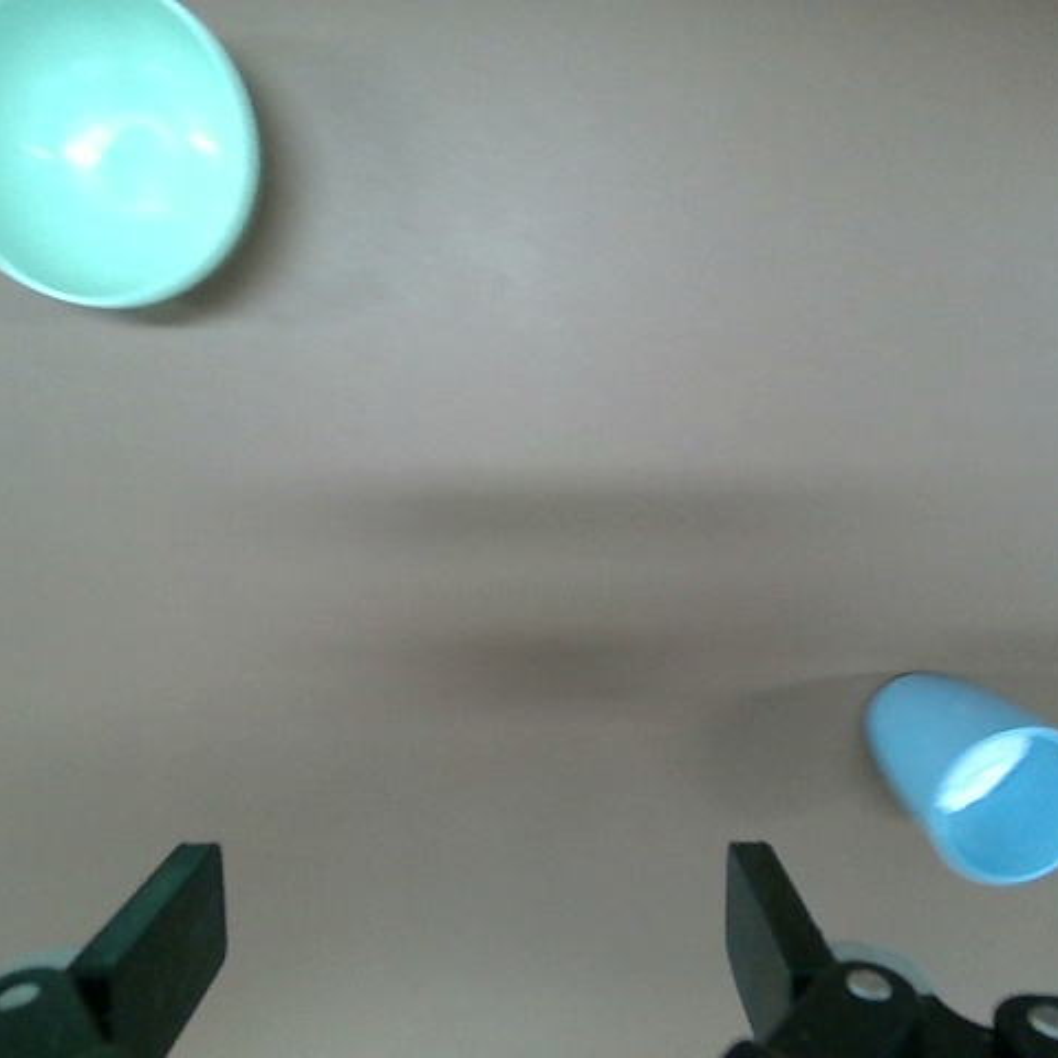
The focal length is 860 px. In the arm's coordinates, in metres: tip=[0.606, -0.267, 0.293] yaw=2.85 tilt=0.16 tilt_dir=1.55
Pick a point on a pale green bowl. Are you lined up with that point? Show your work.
Pale green bowl: at (91, 144)
Where the gripper would land: (488, 521)
Offset right in the picture ≈ -0.182 m
Offset up in the picture ≈ 0.189 m
Picture right, in the arm's axes = (cos(yaw), sin(yaw)) = (cos(2.85), sin(2.85)) = (-0.958, 0.287)
Picture up, in the arm's axes = (-sin(yaw), cos(yaw)) = (-0.287, -0.958)
Move = offset right × picture right + offset up × picture up = -0.182 × (-0.958, 0.287) + 0.189 × (-0.287, -0.958) = (0.120, -0.233) m
Target = tip + move = (0.606, -0.267) + (0.120, -0.233) = (0.726, -0.500) m
Distance to move = √(0.120² + (-0.233)²) = 0.262 m
Lined up (within 0.02 m)? 0.262 ≥ 0.02, so no
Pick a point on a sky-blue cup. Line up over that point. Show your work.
Sky-blue cup: at (944, 726)
Where the gripper would land: (488, 521)
Offset right in the picture ≈ 0.216 m
Offset up in the picture ≈ -0.088 m
Picture right, in the arm's axes = (cos(yaw), sin(yaw)) = (cos(2.85), sin(2.85)) = (-0.958, 0.287)
Picture up, in the arm's axes = (-sin(yaw), cos(yaw)) = (-0.287, -0.958)
Move = offset right × picture right + offset up × picture up = 0.216 × (-0.958, 0.287) + (-0.088) × (-0.287, -0.958) = (-0.182, 0.146) m
Target = tip + move = (0.606, -0.267) + (-0.182, 0.146) = (0.424, -0.121) m
Distance to move = √((-0.182)² + 0.146²) = 0.233 m
Lined up before moving (within 0.02 m)? 0.233 ≥ 0.02, so no
